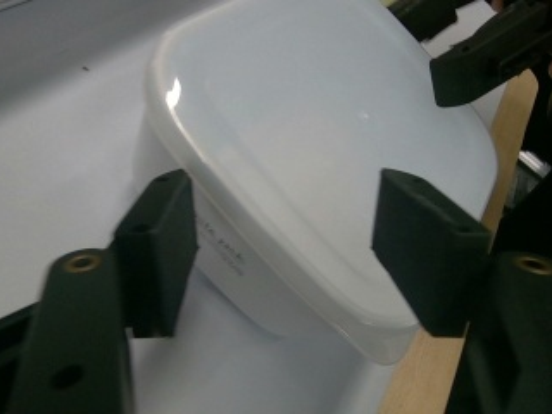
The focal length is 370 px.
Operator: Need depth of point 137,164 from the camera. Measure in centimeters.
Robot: It's roughly 14.8cm from the lens.
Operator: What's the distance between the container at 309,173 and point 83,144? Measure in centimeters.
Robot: Roughly 9.7cm in a straight line.
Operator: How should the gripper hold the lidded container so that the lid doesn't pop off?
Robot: Grip the lower body, keeping it level
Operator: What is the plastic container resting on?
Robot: A white surface
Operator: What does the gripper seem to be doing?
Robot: Reaching for or gripping a plastic container
